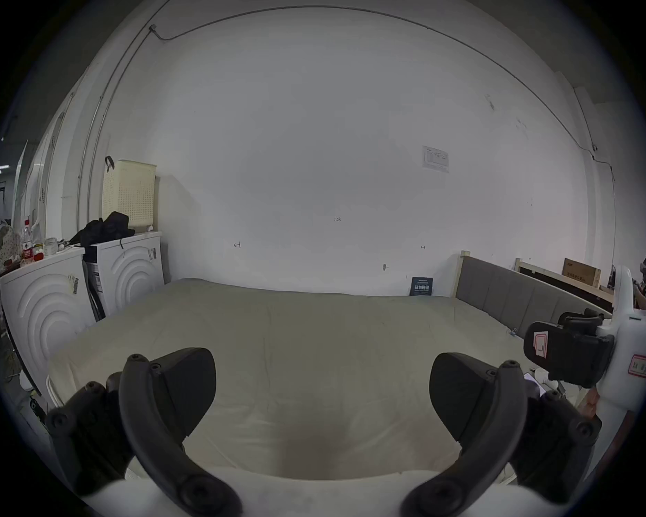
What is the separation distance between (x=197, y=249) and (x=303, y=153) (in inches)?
37.75

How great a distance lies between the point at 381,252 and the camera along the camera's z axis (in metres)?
1.23

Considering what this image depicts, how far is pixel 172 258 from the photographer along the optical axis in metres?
1.21

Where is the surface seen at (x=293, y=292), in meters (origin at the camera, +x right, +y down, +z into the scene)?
(-0.177, 0.207, 1.168)

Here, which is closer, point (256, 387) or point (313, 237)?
point (256, 387)

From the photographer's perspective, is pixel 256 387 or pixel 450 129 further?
pixel 450 129

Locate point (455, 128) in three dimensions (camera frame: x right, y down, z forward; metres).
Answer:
(1.005, -0.992, 1.050)

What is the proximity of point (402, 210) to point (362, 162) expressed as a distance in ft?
1.33

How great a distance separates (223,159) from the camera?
3.558 ft

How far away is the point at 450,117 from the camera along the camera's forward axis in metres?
1.03

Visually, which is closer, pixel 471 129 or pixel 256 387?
pixel 256 387

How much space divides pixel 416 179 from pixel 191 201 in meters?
1.54

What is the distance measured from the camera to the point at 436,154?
3.617 ft

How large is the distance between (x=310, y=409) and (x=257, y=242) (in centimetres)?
101.3

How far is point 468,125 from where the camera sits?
3.394 feet

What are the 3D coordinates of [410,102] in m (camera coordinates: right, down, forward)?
(0.620, -1.116, 1.018)

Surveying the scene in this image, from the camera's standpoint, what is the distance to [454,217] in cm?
119.1

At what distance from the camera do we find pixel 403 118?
105.0 centimetres

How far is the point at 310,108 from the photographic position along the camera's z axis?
1028mm

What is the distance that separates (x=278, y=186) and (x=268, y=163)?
6.61 inches

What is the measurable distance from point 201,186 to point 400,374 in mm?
1492
